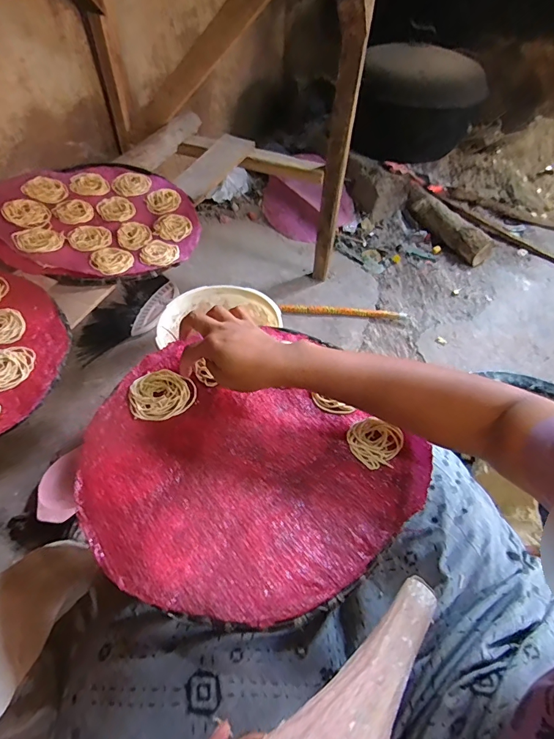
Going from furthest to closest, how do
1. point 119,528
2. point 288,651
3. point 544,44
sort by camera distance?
1. point 544,44
2. point 288,651
3. point 119,528

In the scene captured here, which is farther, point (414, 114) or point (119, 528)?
point (414, 114)

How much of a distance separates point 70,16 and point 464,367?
1.265m

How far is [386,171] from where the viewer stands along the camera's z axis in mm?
1410

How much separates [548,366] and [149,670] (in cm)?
113.1

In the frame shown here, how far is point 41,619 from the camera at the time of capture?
446 mm

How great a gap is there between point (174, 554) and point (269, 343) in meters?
0.224

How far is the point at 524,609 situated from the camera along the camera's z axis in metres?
0.417

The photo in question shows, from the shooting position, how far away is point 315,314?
115.0 cm

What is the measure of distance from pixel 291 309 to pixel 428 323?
0.406 m

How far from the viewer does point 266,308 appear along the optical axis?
82.0cm

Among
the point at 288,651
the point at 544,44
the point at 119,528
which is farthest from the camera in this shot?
the point at 544,44

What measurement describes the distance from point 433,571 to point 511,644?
0.092m

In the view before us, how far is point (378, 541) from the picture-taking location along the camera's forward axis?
0.374 metres

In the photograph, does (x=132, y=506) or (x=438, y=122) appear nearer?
(x=132, y=506)

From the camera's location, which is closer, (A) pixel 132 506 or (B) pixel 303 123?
(A) pixel 132 506

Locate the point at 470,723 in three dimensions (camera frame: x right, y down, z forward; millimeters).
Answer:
(163, 298, 335)

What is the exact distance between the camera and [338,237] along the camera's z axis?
1.399m

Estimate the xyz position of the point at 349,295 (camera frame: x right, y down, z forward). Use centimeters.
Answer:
(22.6, -23.1, 123.8)

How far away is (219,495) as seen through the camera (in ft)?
1.323

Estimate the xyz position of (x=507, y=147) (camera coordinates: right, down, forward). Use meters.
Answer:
(0.948, -0.910, 1.632)

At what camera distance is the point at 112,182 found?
838 millimetres

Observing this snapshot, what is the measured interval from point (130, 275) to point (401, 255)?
1.004m
